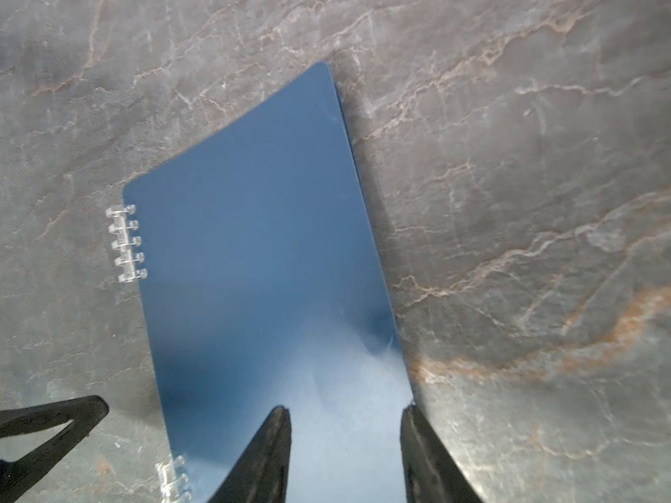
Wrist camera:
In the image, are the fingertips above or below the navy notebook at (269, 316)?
below
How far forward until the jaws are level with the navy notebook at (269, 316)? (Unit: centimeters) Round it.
5 centimeters
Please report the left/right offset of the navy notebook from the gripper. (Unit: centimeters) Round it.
4 centimeters left
